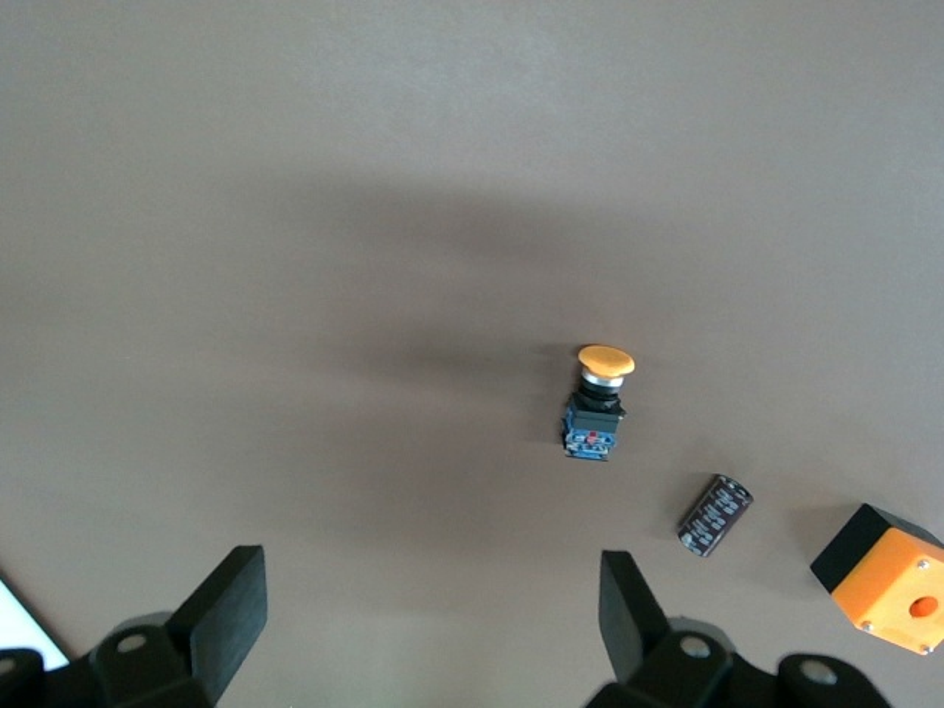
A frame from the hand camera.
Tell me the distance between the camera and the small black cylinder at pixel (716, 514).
~0.440 m

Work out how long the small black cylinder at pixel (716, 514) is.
~0.065 m

